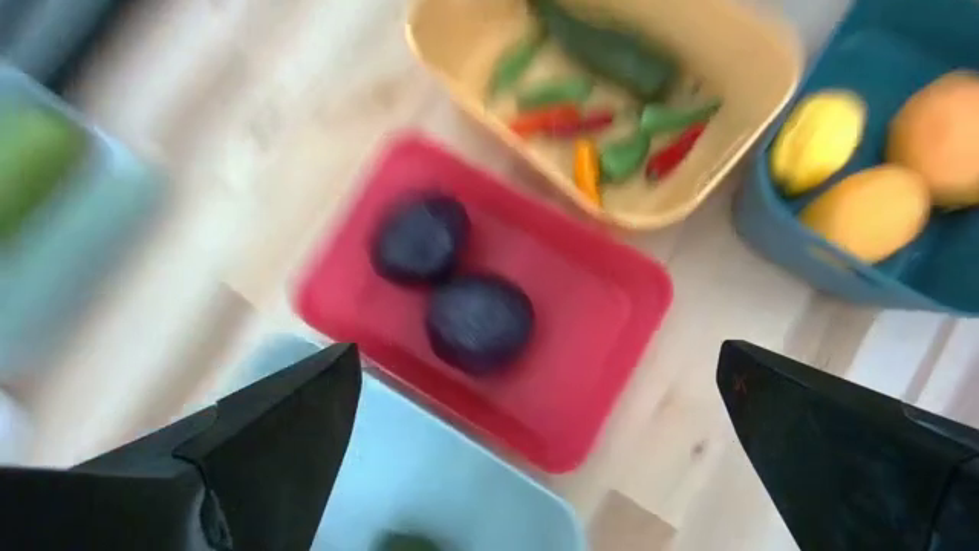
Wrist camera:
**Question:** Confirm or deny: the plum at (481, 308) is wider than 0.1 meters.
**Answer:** no

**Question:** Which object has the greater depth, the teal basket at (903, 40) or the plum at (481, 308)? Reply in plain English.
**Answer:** Of the two, the teal basket at (903, 40) and the plum at (481, 308), the farther is the teal basket.

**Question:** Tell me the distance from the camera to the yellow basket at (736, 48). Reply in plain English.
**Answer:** From the viewpoint of this photo, the yellow basket at (736, 48) is 0.30 meters away.

